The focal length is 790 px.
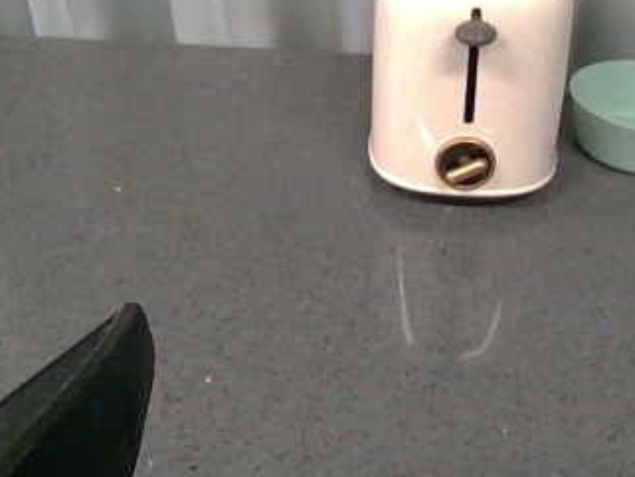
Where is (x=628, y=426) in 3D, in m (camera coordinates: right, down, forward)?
(0.156, 0.094, 0.392)

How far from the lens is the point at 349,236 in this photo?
531mm

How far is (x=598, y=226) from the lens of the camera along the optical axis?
0.528m

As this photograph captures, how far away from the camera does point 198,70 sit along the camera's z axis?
76.0 centimetres

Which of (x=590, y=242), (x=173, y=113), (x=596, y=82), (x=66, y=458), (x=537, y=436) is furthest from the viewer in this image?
(x=173, y=113)

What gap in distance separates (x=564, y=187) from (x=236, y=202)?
0.240 metres

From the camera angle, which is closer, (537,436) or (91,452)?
(91,452)

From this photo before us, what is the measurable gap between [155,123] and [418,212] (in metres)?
0.253

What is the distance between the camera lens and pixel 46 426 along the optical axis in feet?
0.262

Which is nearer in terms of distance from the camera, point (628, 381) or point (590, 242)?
point (628, 381)

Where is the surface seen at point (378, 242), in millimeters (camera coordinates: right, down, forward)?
(41, 2, 526)

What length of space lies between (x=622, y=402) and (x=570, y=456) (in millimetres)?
48

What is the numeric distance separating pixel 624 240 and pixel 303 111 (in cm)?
29.6

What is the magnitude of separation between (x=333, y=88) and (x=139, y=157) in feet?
0.632

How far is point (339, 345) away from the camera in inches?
17.72

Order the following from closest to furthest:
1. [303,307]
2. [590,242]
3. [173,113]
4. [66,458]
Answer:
[66,458] → [303,307] → [590,242] → [173,113]

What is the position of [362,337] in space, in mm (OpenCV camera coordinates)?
(27, 55, 454)

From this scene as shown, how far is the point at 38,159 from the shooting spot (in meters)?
0.632

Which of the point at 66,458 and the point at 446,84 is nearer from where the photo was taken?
the point at 66,458

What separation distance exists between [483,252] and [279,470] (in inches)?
8.04

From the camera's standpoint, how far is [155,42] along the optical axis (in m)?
0.823

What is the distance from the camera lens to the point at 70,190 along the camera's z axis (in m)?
0.592

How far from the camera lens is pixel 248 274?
0.505m
